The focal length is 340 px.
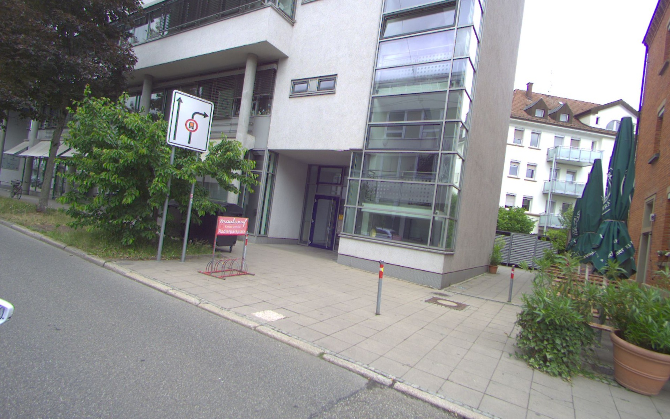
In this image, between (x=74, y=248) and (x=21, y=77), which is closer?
(x=74, y=248)

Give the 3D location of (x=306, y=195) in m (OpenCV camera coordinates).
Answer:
(-1.37, -1.02, 15.57)

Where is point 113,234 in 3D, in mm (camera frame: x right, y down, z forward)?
(-5791, 380, 8950)

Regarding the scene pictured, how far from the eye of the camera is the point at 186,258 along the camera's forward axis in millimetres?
8531

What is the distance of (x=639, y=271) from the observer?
221 inches

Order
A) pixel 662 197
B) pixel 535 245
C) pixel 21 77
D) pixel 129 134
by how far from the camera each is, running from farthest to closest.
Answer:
pixel 535 245 → pixel 21 77 → pixel 662 197 → pixel 129 134

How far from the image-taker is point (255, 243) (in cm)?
1341

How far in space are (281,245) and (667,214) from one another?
42.1ft

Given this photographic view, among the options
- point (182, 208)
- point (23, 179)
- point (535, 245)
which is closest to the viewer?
point (182, 208)

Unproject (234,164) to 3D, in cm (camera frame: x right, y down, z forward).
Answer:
(-265, -134, 891)

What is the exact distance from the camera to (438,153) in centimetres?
980

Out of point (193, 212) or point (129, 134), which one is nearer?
point (129, 134)

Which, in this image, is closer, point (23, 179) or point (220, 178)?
point (220, 178)

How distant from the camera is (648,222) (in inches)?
501

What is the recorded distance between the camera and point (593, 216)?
8.59 metres

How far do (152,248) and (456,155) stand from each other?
8.27m

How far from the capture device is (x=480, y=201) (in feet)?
42.4

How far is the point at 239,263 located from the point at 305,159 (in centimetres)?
690

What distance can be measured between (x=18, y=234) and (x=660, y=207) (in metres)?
19.2

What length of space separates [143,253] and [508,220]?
2695 cm

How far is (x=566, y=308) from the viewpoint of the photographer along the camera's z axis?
439 cm

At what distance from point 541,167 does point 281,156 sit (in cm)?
3006

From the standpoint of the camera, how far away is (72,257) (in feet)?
24.5
